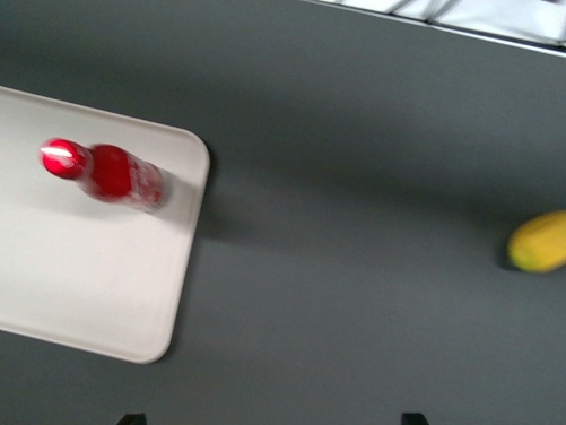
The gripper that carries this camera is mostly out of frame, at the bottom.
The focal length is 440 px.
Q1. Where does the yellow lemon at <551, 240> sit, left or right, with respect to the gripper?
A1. I'd say right.

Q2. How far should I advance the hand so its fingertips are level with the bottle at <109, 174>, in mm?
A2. Approx. 223 millimetres.

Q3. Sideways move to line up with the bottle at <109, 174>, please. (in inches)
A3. Probably 5.9 inches to the left.

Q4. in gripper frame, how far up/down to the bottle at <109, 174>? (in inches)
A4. Go 4.2 inches up.

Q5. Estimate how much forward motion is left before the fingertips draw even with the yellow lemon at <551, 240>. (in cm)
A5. Still 30.4 centimetres.

